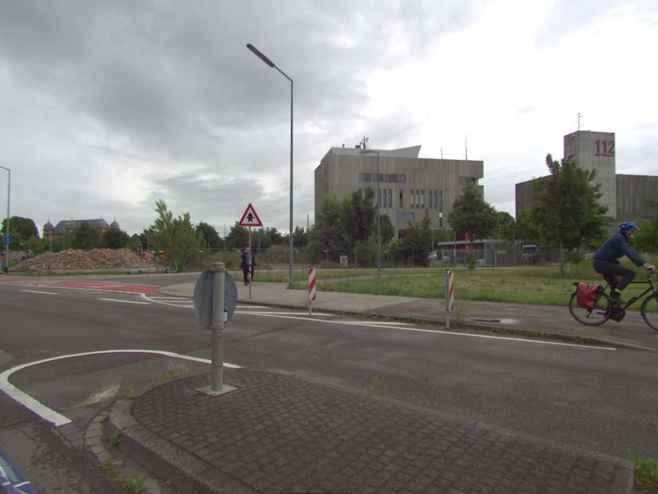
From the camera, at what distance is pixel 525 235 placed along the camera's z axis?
160ft

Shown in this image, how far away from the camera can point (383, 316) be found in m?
10.5

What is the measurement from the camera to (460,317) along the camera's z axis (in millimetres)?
9977

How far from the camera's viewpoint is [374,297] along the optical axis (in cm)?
1429

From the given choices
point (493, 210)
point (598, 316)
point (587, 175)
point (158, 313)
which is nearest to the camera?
point (598, 316)

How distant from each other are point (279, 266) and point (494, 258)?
115 ft

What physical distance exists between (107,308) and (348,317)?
8345 mm

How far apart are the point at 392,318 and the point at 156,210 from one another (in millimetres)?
31872

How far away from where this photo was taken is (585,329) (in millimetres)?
8089

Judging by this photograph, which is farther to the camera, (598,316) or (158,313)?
(158,313)

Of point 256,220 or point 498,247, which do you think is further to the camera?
point 498,247

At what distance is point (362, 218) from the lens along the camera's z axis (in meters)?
31.4

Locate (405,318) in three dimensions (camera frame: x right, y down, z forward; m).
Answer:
(1.85, 1.69, 10.09)

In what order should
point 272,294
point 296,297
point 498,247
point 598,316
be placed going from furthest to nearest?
1. point 498,247
2. point 272,294
3. point 296,297
4. point 598,316

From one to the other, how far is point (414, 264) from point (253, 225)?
3599 cm

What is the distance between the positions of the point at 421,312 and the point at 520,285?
1287 cm

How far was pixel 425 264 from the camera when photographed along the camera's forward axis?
46.6 meters

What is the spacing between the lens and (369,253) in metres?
45.3

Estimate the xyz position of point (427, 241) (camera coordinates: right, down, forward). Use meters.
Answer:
(10.92, -0.64, 46.35)

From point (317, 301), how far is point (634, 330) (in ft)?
29.3

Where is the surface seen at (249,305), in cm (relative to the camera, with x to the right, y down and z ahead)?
(-262, 186, 1344)

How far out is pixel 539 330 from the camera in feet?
26.9

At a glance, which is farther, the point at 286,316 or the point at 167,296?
the point at 167,296
